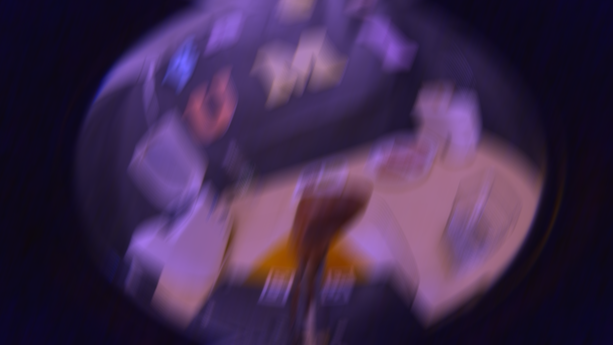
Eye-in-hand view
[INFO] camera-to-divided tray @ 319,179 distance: 50.9 centimeters
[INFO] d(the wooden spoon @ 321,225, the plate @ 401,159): 44.3 centimeters
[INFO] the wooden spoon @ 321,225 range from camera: 7.4 centimeters
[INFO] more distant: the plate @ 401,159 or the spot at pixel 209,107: the spot at pixel 209,107
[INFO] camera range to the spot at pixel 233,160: 52.2 centimeters
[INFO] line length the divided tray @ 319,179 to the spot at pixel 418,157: 32.3 centimeters
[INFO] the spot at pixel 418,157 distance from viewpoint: 35.8 centimeters
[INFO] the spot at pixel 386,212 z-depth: 27.3 centimeters
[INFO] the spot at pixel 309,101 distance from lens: 59.7 centimeters
